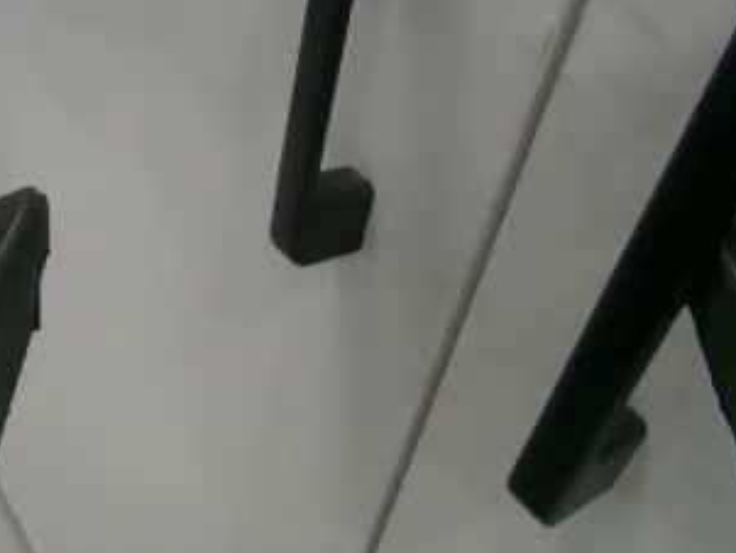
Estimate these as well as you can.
farther from camera: the spot at pixel column 72, row 11 or the spot at pixel column 84, row 236?
the spot at pixel column 84, row 236

What's the depth to the spot at pixel column 544, row 382?
about 167 mm

Distance, the spot at pixel column 113, row 11 to the spot at pixel column 50, row 184?
about 118 mm

At what distance from the camera does the spot at pixel column 50, row 184 appear?
about 355 mm

What's the camera depth reading for the spot at pixel column 113, row 11?
about 265 mm

What's the camera's distance to the spot at pixel column 177, row 214?
about 267 mm

Give the depth of the spot at pixel column 343, row 385 relative to the camera.
about 221 mm

How far is the spot at pixel column 343, row 385 located from the spot at pixel column 84, row 236?
about 172 mm

